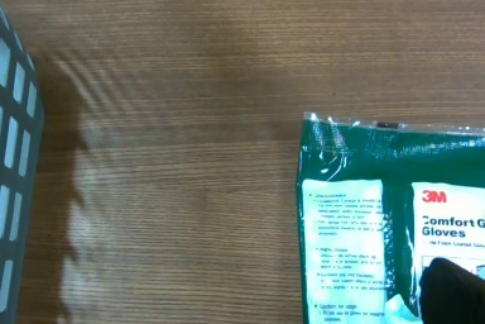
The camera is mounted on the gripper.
In the gripper's forward direction, the gap from the tips to the glove pack measures 13.4 cm.
The lateral offset of the glove pack from the gripper fingertips is 12.0 cm to the right.
